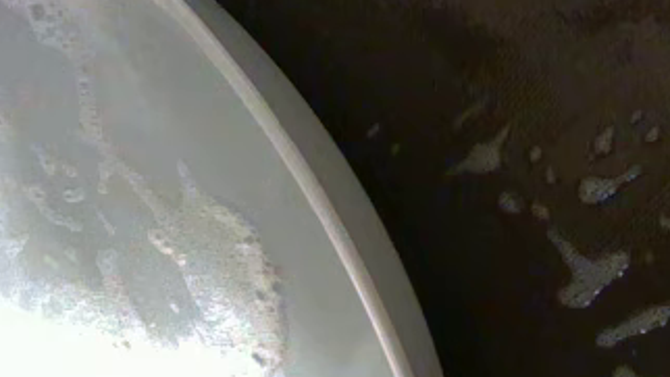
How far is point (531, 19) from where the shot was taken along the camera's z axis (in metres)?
0.075

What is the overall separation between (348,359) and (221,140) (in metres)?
0.037

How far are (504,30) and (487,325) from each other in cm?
3.7

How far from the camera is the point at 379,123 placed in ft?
0.290

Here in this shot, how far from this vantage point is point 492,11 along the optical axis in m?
0.077

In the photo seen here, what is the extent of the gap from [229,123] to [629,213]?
0.189ft

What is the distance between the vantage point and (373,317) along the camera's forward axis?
87 millimetres

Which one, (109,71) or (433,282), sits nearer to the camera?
(433,282)

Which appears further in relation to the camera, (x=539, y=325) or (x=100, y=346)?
(x=100, y=346)

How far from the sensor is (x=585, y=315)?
0.255 ft

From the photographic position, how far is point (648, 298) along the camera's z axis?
73 mm

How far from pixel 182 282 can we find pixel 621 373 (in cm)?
7.2

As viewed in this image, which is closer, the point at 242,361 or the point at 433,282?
the point at 433,282

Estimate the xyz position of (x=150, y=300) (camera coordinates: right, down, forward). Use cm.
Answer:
(-3.1, 2.0, 12.2)

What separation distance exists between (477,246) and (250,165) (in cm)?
3.6

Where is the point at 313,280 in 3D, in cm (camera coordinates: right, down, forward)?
(-0.3, 1.4, 10.1)

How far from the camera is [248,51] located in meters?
0.095

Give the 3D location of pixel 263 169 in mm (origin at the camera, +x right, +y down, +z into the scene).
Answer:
(-10, -2, 101)

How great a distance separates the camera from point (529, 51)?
2.97 inches

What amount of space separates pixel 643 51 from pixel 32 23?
0.097 metres

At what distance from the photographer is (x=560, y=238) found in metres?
0.078
